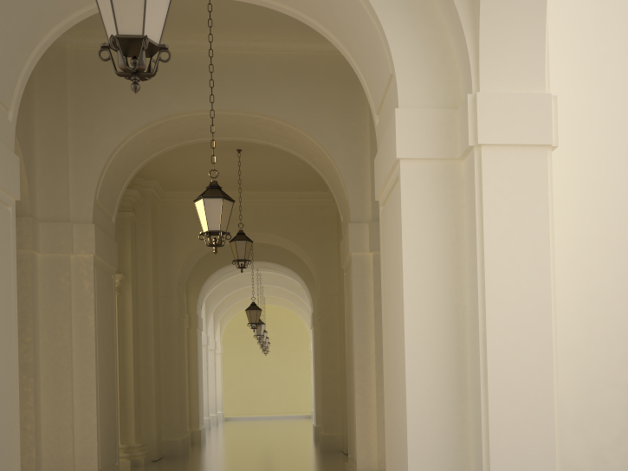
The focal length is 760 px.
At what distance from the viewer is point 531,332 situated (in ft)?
19.7

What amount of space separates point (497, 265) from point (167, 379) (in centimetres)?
1417

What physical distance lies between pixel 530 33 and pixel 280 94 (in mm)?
5496

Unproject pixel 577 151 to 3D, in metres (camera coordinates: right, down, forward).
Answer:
(2.80, -0.88, 8.21)

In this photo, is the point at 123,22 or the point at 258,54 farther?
the point at 258,54

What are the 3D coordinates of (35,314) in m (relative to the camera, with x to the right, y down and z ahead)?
(-3.73, 1.07, 10.39)

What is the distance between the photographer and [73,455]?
1023cm

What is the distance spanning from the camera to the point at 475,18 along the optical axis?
6.52 metres

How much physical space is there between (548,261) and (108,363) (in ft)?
24.4

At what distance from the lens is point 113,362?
38.5 feet

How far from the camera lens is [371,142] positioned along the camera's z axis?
444 inches

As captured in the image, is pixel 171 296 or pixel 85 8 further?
pixel 171 296

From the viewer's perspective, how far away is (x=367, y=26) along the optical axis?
7.23m

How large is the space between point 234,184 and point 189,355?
269 inches

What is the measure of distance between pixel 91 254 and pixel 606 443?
23.7ft

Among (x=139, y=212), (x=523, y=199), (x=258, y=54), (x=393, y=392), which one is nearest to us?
(x=523, y=199)

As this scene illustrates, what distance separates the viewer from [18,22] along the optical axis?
7473 mm

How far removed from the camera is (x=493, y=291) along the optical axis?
6.05 meters

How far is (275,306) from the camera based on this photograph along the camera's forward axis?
149 feet

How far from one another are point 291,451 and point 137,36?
52.7 ft

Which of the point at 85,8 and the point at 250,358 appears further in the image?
the point at 250,358

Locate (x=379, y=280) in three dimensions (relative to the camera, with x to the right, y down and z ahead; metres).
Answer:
(0.94, 0.64, 10.88)

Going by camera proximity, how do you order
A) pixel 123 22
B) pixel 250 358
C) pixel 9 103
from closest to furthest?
1. pixel 123 22
2. pixel 9 103
3. pixel 250 358
